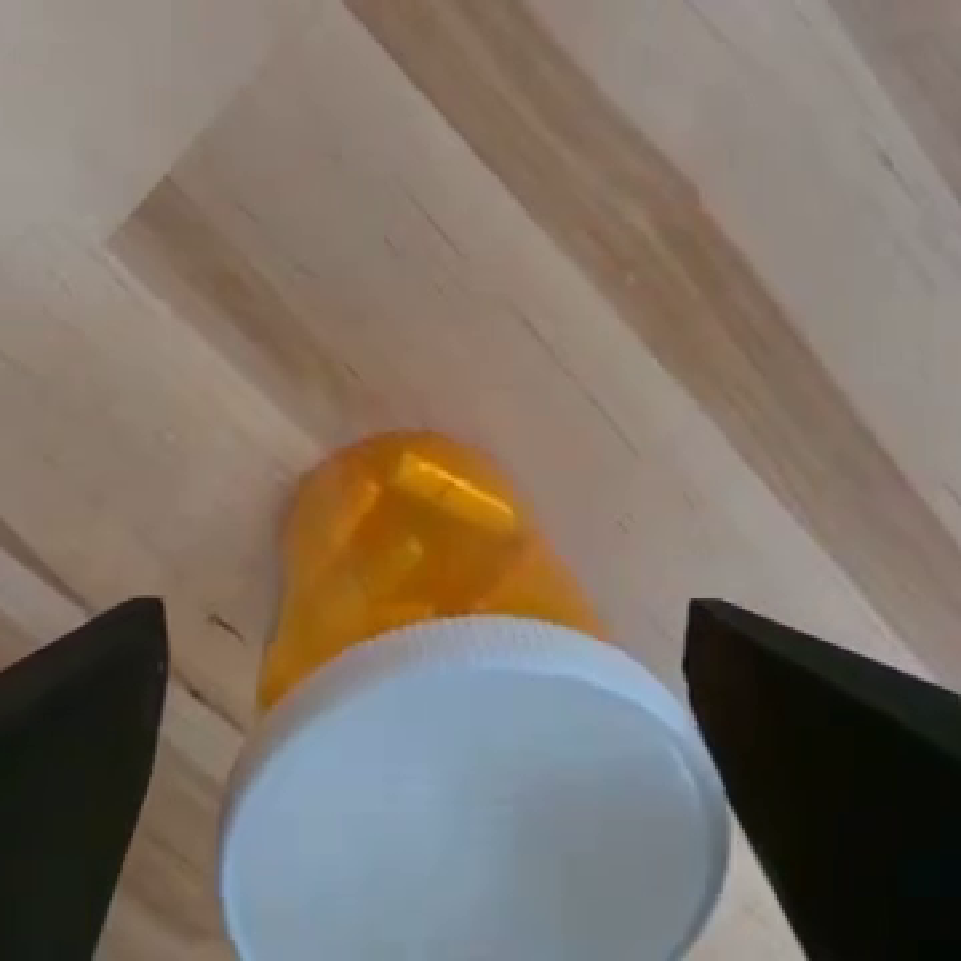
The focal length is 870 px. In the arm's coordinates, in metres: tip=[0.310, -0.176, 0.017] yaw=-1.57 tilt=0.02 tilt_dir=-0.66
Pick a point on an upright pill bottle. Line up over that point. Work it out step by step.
Upright pill bottle: pixel (439, 708)
Going straight down, the gripper lands at: (441, 629)
Gap right in the image ≈ -0.004 m
Gap up in the image ≈ 0.014 m (as if seen from straight overhead; perspective puts the point's pixel below the landing spot)
Image right, in the arm's axes = (cos(yaw), sin(yaw)) = (cos(-1.57), sin(-1.57)) = (0.001, -1.000)
Image up, in the arm's axes = (-sin(yaw), cos(yaw)) = (1.000, 0.001)
Move = gap right × image right + gap up × image up = -0.004 × (0.001, -1.000) + 0.014 × (1.000, 0.001) = (0.014, 0.004) m
Target = tip + move = (0.310, -0.176) + (0.014, 0.004) = (0.324, -0.172) m
Length of the move = √(0.014² + 0.004²) = 0.015 m
Lined up before the move (within 0.02 m)? 0.015 < 0.02, so yes
